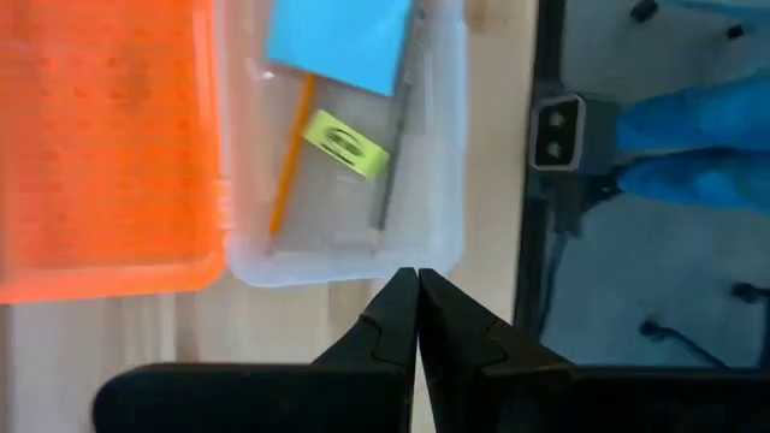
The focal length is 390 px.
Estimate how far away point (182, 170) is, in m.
0.227
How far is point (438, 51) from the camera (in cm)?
24.8
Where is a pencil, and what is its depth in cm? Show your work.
Position in the image: (308, 84)
Edge pixels: (273, 236), (312, 74)
Size in the image = sqrt((312 - 273)^2 + (236 - 74)^2) = 167 px
Physical size: about 9.9 cm
Distance from the camera = focal length * physical size / size in the image = 390 * 9.9 / 167 = 23.1 cm
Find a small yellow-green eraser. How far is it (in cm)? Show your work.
Position in the image: (330, 134)
Edge pixels: (310, 121), (381, 168)
Size in the image = sqrt((381 - 310)^2 + (168 - 121)^2) = 85 px
Physical size: about 5.1 cm
Distance from the camera = focal length * physical size / size in the image = 390 * 5.1 / 85 = 23.4 cm
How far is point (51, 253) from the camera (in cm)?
21.9
